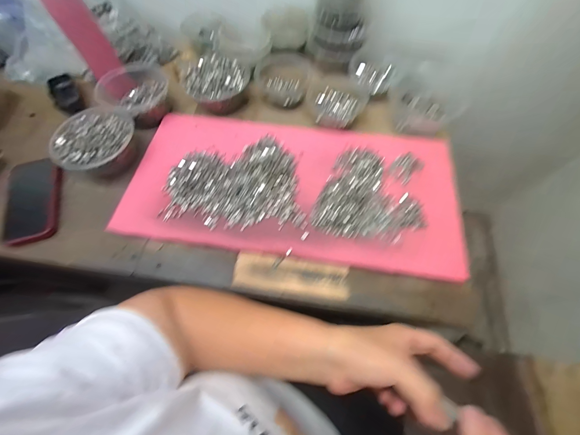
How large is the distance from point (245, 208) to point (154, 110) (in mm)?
293

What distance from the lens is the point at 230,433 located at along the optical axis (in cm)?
20.1

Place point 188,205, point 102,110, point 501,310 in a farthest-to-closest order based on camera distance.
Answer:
1. point 501,310
2. point 102,110
3. point 188,205

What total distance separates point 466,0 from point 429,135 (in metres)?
0.354

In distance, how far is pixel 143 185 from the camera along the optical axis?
18.73 inches

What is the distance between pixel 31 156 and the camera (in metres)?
0.515

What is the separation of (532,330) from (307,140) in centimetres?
101.9

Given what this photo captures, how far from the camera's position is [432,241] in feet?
1.323

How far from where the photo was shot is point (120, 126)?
17.91 inches

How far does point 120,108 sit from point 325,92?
0.413 metres

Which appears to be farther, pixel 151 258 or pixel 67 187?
pixel 67 187

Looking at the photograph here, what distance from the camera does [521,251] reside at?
3.100ft

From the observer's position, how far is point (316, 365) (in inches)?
9.21

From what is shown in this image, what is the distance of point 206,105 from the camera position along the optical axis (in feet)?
1.700

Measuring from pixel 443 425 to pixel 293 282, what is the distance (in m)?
0.235

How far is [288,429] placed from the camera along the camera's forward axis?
0.244 metres

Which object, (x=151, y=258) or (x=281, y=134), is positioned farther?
(x=281, y=134)

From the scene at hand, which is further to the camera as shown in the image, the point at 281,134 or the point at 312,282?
the point at 281,134

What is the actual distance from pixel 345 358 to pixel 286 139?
391mm

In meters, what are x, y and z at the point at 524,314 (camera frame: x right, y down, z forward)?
(0.835, 0.344, 0.900)

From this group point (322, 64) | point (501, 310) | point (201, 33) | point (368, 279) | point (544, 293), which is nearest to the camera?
point (368, 279)

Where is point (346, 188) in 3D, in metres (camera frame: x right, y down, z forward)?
(0.098, -0.049, 0.434)

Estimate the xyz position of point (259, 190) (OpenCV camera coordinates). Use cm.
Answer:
(-5.3, -4.7, 43.9)
